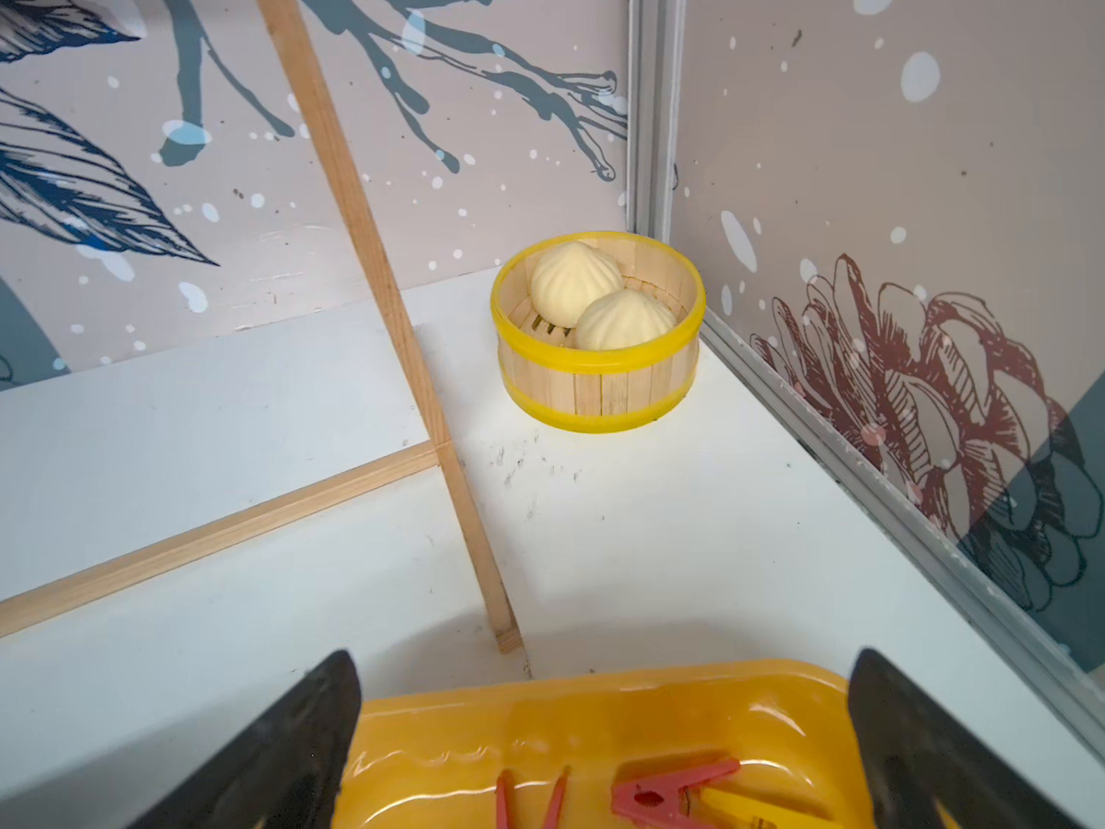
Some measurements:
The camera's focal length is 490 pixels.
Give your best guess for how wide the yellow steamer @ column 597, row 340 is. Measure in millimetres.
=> 137 millimetres.
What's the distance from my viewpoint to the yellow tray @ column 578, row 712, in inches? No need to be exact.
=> 8 inches.
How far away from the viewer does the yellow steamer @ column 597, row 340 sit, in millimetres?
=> 336 millimetres.
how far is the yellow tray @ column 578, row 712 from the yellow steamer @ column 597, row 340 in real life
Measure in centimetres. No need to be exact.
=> 21 centimetres.
